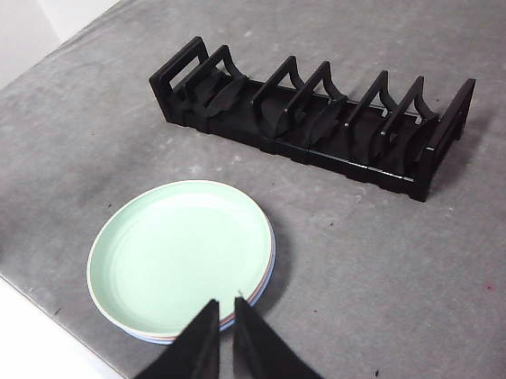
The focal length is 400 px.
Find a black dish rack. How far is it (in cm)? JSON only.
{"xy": [386, 146], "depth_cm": 43.3}
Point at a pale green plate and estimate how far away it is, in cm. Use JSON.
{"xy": [191, 242], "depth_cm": 47.5}
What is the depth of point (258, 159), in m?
0.55
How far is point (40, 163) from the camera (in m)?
0.66
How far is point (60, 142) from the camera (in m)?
0.69
